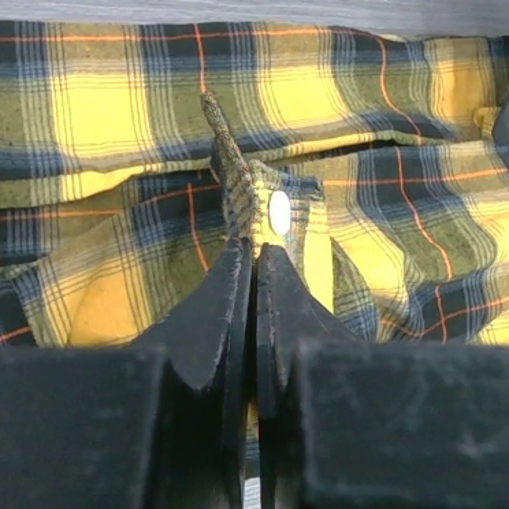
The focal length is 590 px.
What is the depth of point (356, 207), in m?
0.334
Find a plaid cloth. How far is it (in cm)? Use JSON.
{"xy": [8, 181], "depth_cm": 31.3}
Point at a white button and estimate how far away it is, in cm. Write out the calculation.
Location: (279, 200)
Edges: (279, 190), (279, 234)
Apparent size = 234 - 190 = 44 px
Physical size: about 1.2 cm
Distance from the camera = focal length * physical size / apparent size = 590 * 1.2 / 44 = 16.1 cm
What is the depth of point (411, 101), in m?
0.432
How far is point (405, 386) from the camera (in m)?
0.033
